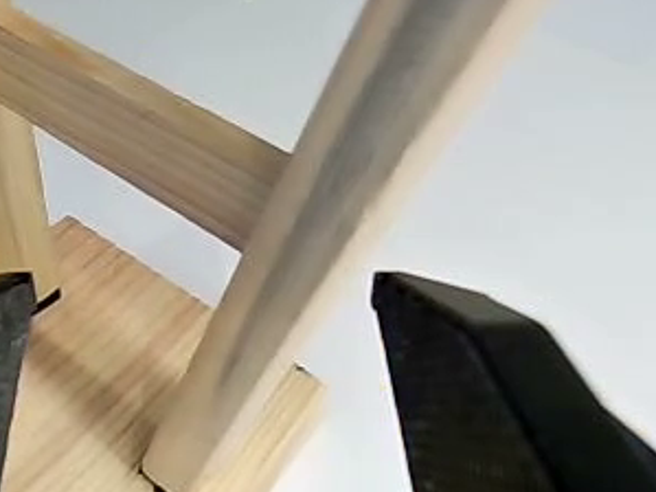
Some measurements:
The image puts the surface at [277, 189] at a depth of 132 millimeters.
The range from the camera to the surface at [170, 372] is 230 millimeters.
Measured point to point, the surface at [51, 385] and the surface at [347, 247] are 144 millimeters apart.
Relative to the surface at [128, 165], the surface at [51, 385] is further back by 59 millimeters.
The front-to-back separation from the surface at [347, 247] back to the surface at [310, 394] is 109 millimeters.
